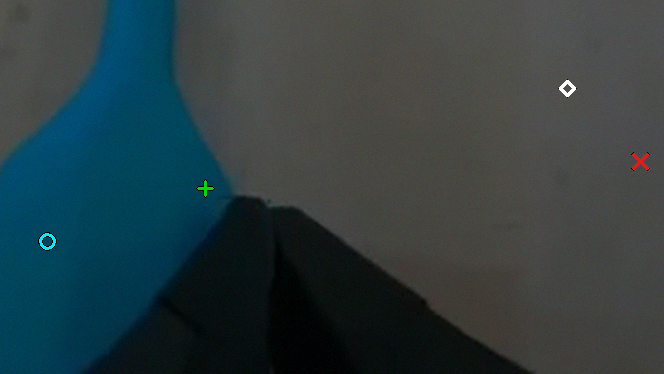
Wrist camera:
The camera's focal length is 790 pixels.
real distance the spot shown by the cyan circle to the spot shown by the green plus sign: 2.2 centimetres
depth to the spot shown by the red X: 11.3 centimetres
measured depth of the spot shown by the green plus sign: 10.3 centimetres
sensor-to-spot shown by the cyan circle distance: 9.8 centimetres
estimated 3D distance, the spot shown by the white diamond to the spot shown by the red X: 1.3 centimetres
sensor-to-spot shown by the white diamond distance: 11.3 centimetres
